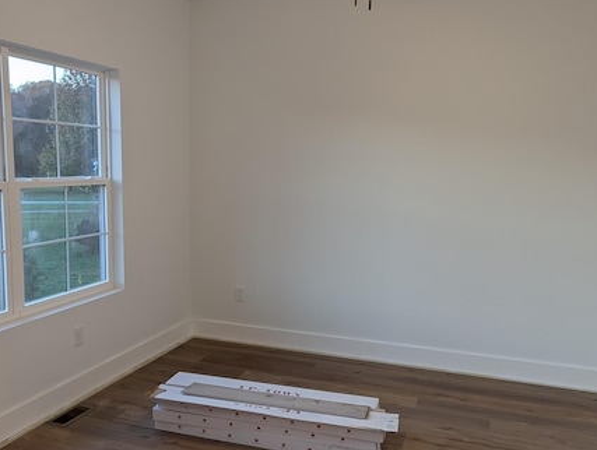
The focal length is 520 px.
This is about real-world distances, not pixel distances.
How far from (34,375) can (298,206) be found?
2077 millimetres

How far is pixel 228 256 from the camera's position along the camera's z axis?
13.4 ft

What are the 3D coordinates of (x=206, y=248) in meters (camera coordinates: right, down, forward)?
(-0.75, 0.19, 4.14)

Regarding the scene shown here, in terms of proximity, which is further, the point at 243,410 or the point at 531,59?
the point at 531,59

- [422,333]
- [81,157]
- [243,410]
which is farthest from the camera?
[422,333]

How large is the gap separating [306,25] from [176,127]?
4.02ft

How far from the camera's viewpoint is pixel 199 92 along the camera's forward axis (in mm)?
4002

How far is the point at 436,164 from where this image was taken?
3579 mm

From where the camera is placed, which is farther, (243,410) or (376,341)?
(376,341)

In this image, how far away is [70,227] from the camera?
3038 millimetres

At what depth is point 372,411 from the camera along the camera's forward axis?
2.66m

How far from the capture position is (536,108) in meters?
3.39

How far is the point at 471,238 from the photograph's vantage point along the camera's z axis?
11.8ft

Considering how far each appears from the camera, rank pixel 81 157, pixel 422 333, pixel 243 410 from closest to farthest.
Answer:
pixel 243 410 → pixel 81 157 → pixel 422 333

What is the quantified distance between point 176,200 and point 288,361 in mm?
1474

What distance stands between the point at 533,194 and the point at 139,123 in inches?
104

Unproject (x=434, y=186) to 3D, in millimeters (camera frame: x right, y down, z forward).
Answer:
(920, -266, 3601)

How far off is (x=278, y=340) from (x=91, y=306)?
1.52 meters

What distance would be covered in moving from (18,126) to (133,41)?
3.44 ft

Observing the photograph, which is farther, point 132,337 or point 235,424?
point 132,337

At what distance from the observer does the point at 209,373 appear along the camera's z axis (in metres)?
3.49

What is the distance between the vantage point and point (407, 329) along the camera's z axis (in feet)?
12.4

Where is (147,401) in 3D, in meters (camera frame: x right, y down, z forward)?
(-0.89, 1.04, 3.02)
